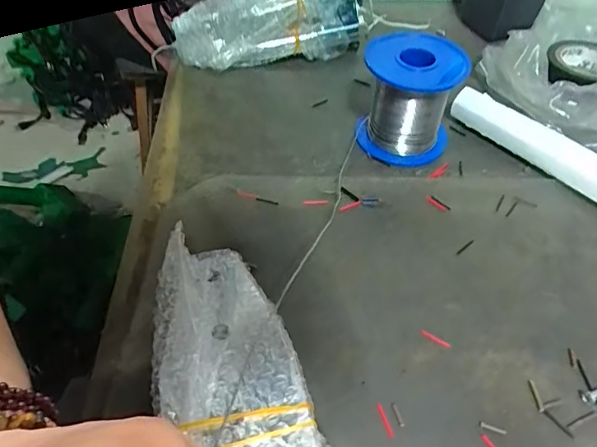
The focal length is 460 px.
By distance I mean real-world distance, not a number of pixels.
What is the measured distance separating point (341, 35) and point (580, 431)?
13.15 inches

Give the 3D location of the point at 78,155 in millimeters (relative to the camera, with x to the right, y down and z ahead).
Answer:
(-680, -210, 1426)

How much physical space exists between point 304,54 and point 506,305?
0.908ft

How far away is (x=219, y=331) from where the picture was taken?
21.3 cm

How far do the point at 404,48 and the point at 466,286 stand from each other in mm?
161

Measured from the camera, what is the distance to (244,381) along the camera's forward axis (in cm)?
19.6

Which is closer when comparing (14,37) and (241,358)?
(241,358)

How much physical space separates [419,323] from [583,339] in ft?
0.272

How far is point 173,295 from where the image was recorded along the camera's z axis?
217 mm

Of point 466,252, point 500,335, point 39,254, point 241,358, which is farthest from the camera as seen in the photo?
point 39,254

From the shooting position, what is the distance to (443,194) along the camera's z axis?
30.2 cm

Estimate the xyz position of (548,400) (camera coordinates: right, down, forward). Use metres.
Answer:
(0.117, 0.083, 0.216)

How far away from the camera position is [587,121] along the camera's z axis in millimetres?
341

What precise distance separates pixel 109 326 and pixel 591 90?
1.201 feet

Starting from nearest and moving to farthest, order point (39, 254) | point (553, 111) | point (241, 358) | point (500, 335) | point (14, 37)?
point (241, 358)
point (500, 335)
point (553, 111)
point (39, 254)
point (14, 37)

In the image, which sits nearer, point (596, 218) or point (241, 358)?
point (241, 358)

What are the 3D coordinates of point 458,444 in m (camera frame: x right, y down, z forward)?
(0.070, 0.098, 0.203)

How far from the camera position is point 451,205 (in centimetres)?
29.6

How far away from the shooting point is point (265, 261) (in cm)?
26.4

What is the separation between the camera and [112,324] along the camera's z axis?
0.800 ft

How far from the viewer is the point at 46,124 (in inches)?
54.11

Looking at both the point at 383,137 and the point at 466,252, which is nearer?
the point at 466,252
